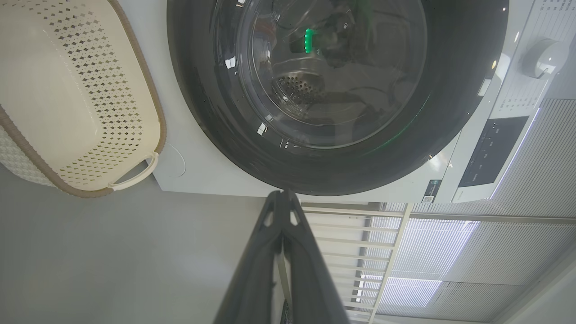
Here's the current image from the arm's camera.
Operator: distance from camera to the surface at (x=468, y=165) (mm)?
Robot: 391 mm
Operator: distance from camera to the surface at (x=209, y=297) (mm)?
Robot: 832 mm
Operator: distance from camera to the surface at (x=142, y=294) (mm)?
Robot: 523 mm
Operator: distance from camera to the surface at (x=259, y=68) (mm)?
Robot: 384 mm
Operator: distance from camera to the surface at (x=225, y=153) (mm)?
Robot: 405 mm
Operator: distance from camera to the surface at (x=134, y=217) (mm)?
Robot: 507 mm
